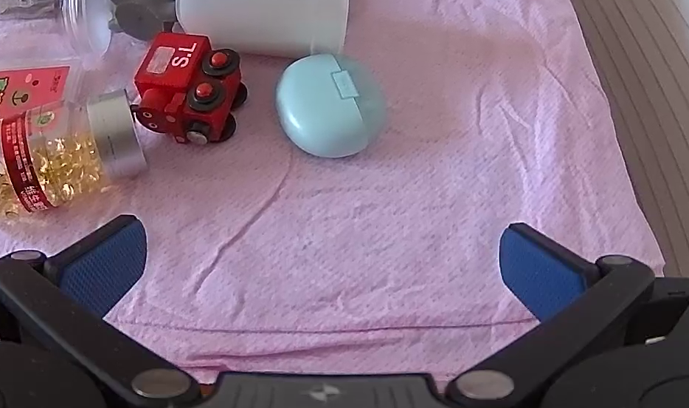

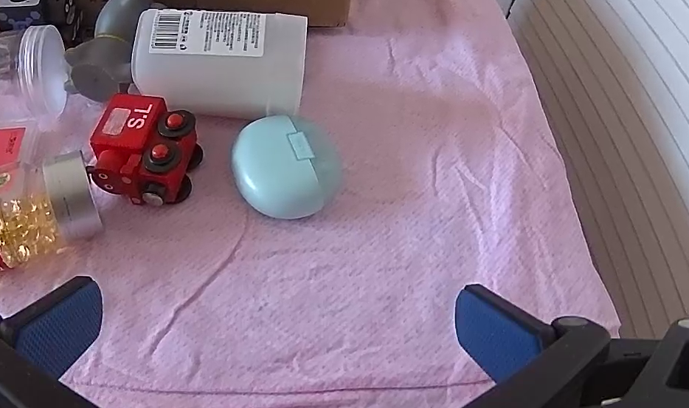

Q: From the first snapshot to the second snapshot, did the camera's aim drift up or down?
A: Up.
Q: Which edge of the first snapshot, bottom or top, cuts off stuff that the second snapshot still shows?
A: Top.
